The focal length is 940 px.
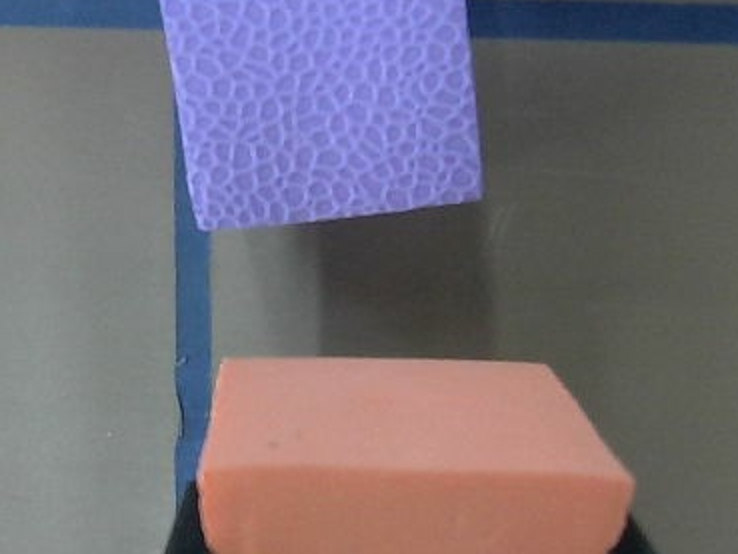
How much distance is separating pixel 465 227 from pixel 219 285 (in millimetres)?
69

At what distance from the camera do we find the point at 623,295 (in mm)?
256

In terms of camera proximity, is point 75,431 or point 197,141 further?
point 75,431

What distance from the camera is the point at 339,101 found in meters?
0.182

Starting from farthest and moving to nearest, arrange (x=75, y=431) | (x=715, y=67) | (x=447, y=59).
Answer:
(x=75, y=431)
(x=715, y=67)
(x=447, y=59)

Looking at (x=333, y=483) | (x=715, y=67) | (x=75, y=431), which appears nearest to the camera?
(x=333, y=483)

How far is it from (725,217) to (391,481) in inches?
6.33

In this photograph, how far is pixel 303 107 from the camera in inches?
7.17

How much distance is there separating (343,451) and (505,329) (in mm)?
133

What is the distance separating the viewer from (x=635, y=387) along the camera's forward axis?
0.261m

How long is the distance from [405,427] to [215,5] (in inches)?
3.56

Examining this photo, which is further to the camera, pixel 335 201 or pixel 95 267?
pixel 95 267

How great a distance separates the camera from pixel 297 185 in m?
0.185

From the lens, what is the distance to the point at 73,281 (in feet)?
0.846

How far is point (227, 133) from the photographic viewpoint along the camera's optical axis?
184 mm

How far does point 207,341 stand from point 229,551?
0.450 ft

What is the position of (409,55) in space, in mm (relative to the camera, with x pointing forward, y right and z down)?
(180, 8, -42)

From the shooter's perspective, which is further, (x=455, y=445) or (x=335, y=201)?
(x=335, y=201)

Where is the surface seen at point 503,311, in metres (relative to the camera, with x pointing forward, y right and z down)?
(0.258, 0.037, 0.009)

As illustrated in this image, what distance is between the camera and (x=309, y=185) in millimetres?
185

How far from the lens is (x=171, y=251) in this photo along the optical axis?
0.256 metres

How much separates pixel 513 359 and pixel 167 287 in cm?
9.8

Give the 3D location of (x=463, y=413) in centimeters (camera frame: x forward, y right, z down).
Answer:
(14.8, 1.5, 2.1)
